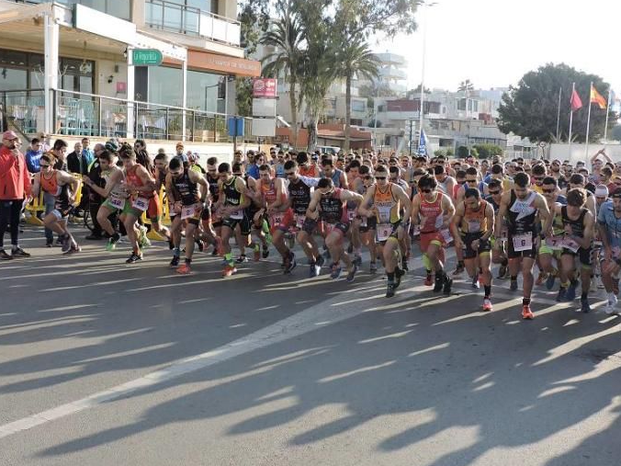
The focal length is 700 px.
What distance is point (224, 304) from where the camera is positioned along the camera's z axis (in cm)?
858

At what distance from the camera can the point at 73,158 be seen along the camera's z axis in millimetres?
14970

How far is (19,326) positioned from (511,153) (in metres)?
64.7

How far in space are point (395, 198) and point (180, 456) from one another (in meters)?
6.29

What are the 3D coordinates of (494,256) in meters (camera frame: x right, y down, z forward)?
(2.94, 0.38, 11.09)

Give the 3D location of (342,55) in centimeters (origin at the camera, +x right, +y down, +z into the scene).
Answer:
(170, -951, 3720)

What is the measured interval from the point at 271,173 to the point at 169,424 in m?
6.71

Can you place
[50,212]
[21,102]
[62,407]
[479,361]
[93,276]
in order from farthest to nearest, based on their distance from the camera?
[21,102] > [50,212] > [93,276] > [479,361] > [62,407]

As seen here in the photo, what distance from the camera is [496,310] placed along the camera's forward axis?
883 cm

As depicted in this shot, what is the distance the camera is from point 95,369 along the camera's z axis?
602 cm

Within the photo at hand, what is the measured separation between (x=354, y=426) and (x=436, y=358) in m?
1.94

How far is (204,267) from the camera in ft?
37.1

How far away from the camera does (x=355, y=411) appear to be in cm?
521

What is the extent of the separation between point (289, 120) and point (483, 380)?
62.2 meters

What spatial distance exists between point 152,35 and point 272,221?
17700 millimetres

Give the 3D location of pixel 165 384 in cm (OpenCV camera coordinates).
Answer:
(-117, 122, 566)

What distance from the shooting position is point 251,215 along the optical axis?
441 inches

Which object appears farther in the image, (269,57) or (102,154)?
(269,57)

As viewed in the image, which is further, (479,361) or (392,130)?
(392,130)

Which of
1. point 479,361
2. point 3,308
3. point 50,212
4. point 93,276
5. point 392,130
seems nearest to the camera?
point 479,361

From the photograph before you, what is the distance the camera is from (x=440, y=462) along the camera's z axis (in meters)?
4.38

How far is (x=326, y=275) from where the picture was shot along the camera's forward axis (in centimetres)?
1093

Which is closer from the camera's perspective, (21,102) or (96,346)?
(96,346)
